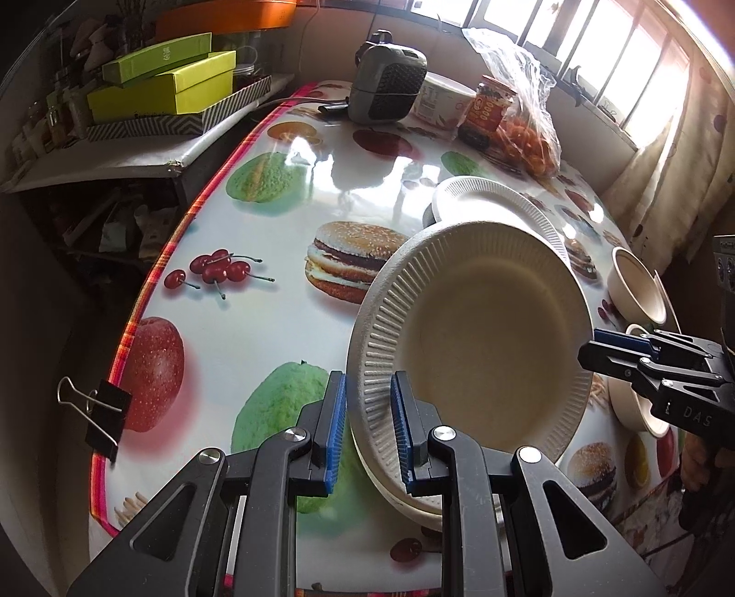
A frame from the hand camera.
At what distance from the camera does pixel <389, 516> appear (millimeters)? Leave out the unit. 130
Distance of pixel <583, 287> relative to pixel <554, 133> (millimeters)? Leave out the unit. 358
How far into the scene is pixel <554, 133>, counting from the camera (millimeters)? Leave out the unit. 390
